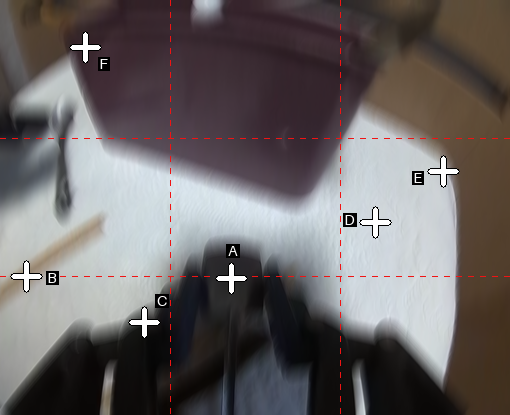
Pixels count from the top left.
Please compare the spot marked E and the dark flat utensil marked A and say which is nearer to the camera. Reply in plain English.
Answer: Of the two, the spot marked E and the dark flat utensil marked A, the one nearest the camera is the dark flat utensil marked A.
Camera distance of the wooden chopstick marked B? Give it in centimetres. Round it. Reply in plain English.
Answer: Looking through the camera, the wooden chopstick marked B is about 11 centimetres away.
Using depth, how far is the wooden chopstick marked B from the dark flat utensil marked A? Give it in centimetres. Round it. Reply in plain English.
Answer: The wooden chopstick marked B and the dark flat utensil marked A sit about 15 centimetres from each other.
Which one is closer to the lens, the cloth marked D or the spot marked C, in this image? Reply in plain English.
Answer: In the depth comparison of the cloth marked D and the spot marked C, the closer one is the spot marked C.
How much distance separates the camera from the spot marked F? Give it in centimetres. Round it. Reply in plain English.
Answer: The distance between the lens and the spot marked F is 10 centimetres.
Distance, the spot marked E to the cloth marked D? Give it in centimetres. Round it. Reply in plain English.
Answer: Taking depth into account, the spot marked E and the cloth marked D are 15 centimetres apart.
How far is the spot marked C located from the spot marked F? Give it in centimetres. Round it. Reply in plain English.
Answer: The Euclidean distance from the spot marked C to the spot marked F measures 16 centimetres.
